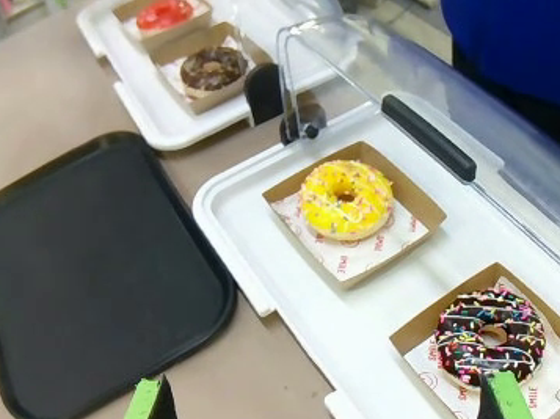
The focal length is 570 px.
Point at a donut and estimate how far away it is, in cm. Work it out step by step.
Position in the image: (496, 311)
Edges: (437, 344), (543, 328)
Span in the image = √((543 − 437)² + (344 − 328)²) = 107 px
Real span ≈ 9.0 cm
Distance from the camera = focal length × real span ÷ span in the image = 570 × 9.0 ÷ 107 = 47.9 cm
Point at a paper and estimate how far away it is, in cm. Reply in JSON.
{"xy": [347, 259], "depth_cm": 54.4}
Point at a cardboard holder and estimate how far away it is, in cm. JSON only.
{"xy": [410, 193], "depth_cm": 57.4}
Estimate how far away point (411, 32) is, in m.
2.50
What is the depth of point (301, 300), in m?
0.52
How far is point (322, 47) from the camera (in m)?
0.49
